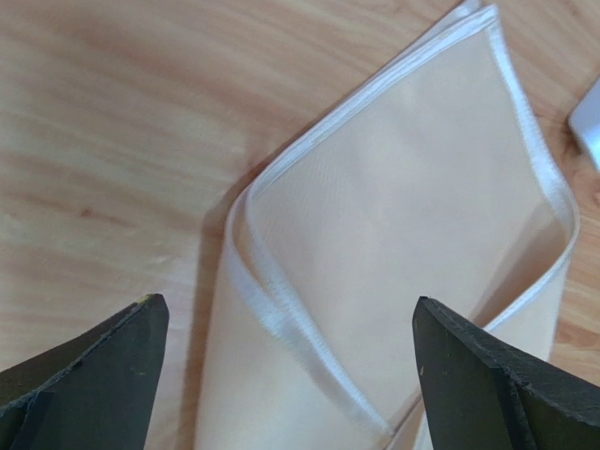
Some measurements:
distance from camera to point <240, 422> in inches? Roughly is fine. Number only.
9
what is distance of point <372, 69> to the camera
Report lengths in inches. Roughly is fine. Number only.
10
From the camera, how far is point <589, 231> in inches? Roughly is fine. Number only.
14
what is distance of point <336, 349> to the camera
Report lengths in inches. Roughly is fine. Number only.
10
